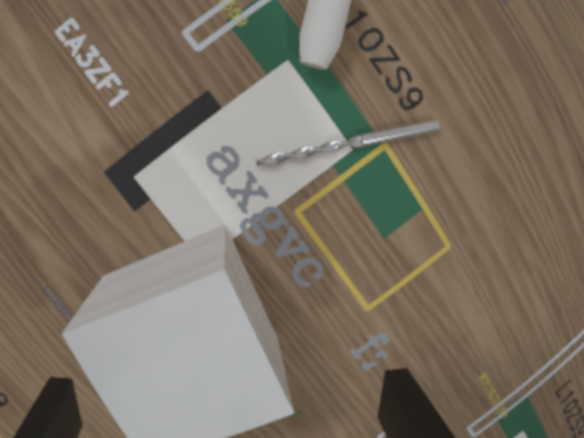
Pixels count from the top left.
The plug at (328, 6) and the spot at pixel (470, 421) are 15.0 cm apart.
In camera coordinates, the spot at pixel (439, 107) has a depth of 13.3 cm.
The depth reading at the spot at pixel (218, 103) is 12.5 cm.
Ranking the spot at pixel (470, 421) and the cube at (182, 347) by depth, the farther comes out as the spot at pixel (470, 421).
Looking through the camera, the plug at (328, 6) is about 11.2 cm away.
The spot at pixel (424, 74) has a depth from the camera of 13.0 cm.
